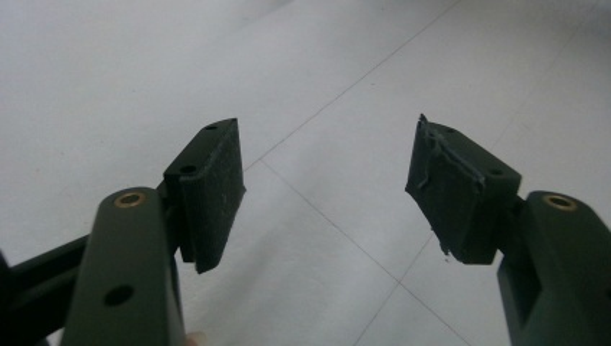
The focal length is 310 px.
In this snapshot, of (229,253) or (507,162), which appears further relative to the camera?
(507,162)

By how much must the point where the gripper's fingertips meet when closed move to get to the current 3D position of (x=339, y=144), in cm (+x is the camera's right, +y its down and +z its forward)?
(1.5, -1.2, 7.3)

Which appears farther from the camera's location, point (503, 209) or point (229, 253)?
point (229, 253)

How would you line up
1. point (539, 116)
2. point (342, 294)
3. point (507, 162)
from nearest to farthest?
point (342, 294), point (507, 162), point (539, 116)

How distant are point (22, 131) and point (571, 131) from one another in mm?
330

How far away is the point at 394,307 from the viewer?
139 millimetres

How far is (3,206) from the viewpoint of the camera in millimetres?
140

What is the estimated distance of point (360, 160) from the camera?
17.8 centimetres

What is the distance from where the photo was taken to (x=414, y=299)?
0.142 m

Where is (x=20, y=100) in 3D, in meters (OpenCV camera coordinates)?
(-0.155, -0.040, 0.170)

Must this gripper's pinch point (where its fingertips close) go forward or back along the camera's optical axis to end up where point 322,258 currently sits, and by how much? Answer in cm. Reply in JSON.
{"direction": "forward", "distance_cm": 3.9}

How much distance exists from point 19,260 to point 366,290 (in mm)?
149

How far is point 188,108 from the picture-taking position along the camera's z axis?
181mm

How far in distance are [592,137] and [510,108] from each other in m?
0.057

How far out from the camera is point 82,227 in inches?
5.53

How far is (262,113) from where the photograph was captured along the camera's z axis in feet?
0.610

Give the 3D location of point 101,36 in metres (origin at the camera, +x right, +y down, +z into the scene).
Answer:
(-0.132, -0.089, 0.201)

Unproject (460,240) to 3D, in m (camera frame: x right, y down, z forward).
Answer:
(0.042, 0.018, 0.084)

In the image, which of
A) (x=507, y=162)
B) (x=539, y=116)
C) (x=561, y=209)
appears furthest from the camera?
(x=539, y=116)

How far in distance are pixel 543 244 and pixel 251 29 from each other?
0.708ft

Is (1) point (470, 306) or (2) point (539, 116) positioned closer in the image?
(1) point (470, 306)

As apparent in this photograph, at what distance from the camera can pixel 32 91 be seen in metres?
0.173

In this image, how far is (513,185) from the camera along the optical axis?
0.076 m

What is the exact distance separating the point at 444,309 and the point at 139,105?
191 millimetres

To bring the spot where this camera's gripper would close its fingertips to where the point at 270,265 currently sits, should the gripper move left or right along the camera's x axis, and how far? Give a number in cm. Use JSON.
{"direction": "left", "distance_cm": 2.1}

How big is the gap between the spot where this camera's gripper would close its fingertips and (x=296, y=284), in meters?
0.064

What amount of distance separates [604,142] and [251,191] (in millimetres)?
236
